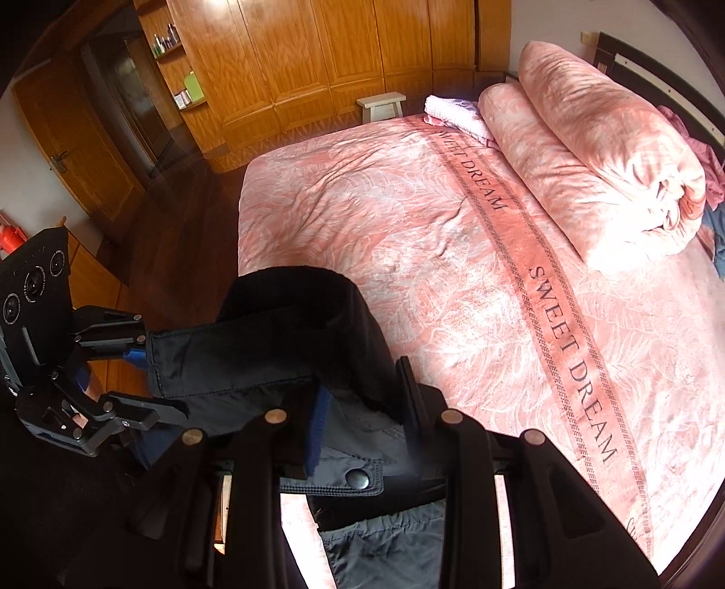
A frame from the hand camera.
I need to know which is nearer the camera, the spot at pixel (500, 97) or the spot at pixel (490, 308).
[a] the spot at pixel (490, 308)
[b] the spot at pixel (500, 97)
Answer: [a] the spot at pixel (490, 308)
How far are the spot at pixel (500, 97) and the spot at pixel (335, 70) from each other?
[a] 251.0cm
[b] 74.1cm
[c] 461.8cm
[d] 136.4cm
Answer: [d] 136.4cm
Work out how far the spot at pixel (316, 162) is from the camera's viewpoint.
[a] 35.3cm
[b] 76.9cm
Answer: [b] 76.9cm
